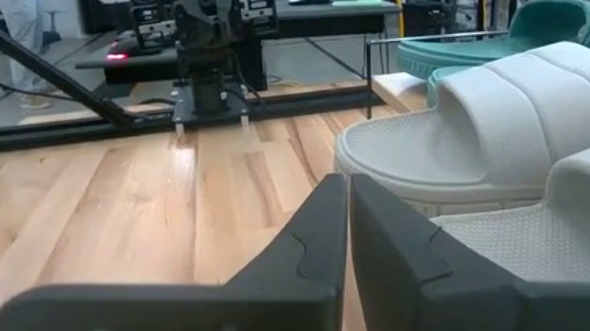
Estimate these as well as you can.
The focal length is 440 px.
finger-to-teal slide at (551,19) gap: 36 cm
